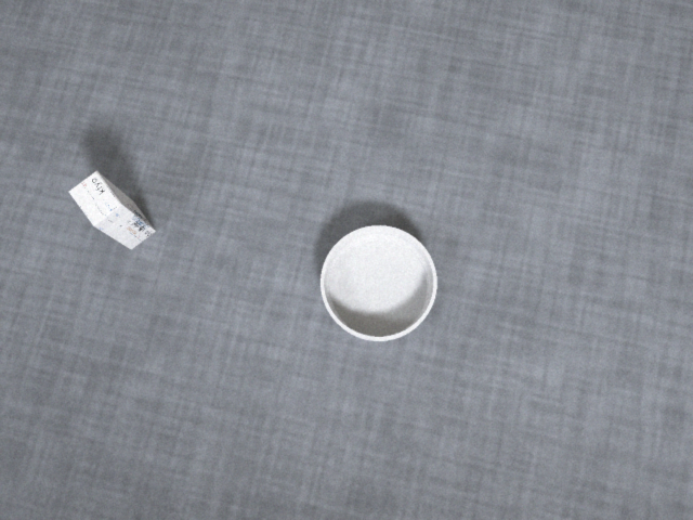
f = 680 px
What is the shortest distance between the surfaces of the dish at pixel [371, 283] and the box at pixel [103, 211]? 11.6 cm.
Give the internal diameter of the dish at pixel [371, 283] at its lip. 6.5 cm.
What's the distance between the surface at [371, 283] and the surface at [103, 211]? 16.4 cm.
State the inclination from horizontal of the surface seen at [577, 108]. 0°.
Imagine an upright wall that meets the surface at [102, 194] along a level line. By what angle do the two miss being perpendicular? 0°.
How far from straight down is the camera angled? 13°.
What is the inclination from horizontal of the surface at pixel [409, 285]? 0°.
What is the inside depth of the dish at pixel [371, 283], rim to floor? 2.1 cm.
